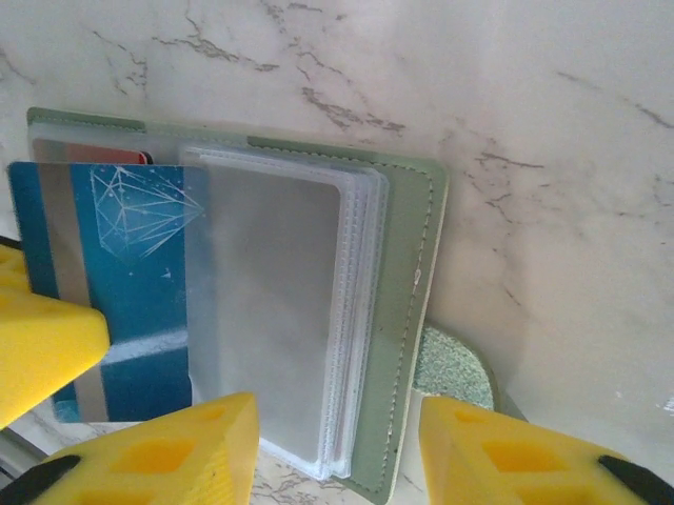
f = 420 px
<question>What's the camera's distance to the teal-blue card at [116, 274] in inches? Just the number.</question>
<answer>4.9</answer>
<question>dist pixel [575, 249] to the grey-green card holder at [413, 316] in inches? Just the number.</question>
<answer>1.7</answer>
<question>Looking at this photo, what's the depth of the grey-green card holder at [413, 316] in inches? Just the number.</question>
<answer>4.4</answer>
